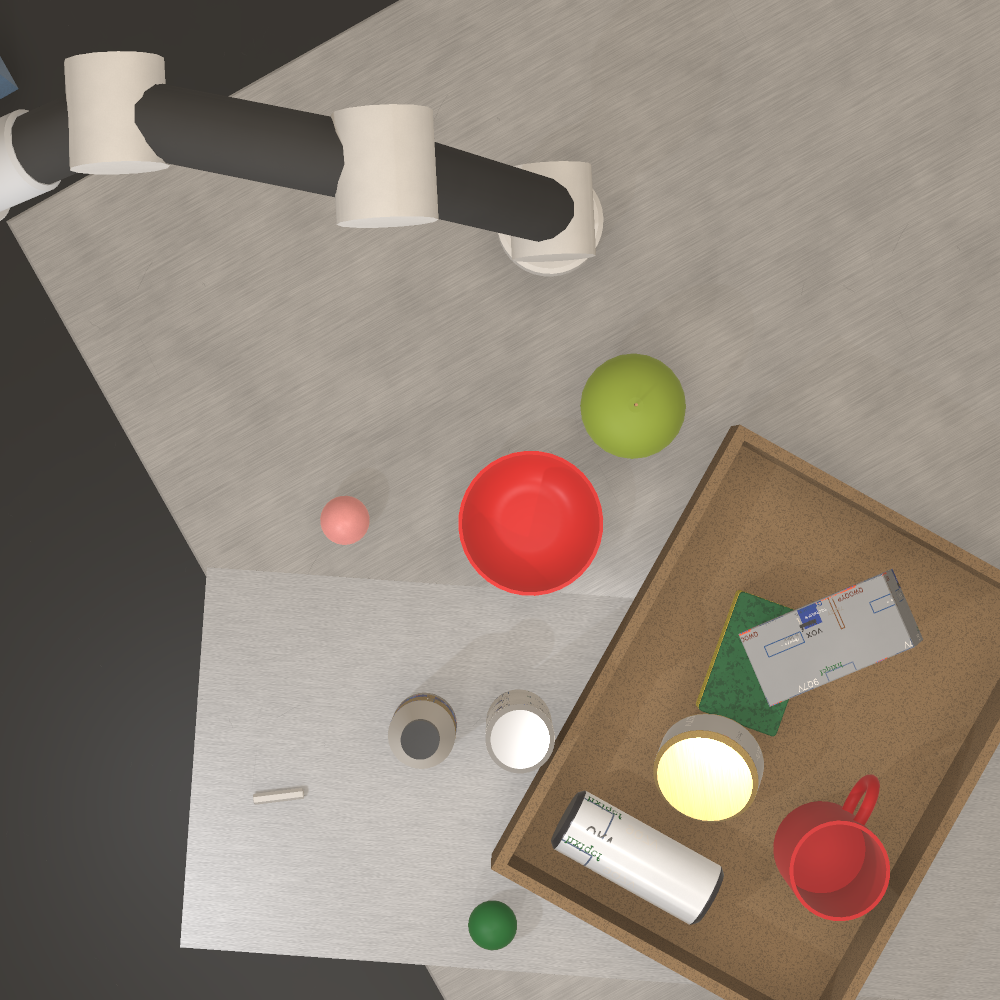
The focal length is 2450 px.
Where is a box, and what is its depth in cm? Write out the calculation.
Location: (831, 637)
Opposite edges: (754, 670), (908, 605)
Size in pixels = sqrt((908 - 754)^2 + (670 - 605)^2) = 167 px
Physical size: about 12.9 cm
Depth = focal length * physical size / size in pixels = 2450 * 12.9 / 167 = 189.3 cm
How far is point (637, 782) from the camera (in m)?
1.992
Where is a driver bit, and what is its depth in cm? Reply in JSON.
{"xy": [278, 796], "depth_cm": 198.8}
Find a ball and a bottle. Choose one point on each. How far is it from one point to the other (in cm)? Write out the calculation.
Ball: at (344, 520), depth: about 195.3 cm
Bottle: at (422, 730), depth: about 188.0 cm
Gap in the image plane: about 17.3 cm
Depth gap = 195.3 - 188.0 = 7.3 cm
Distance = sqrt(gap in the image plane^2 + depth gap^2) = sqrt(17.3^2 + 7.3^2) = 18.8 cm
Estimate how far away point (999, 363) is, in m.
1.992
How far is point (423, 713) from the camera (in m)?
1.902
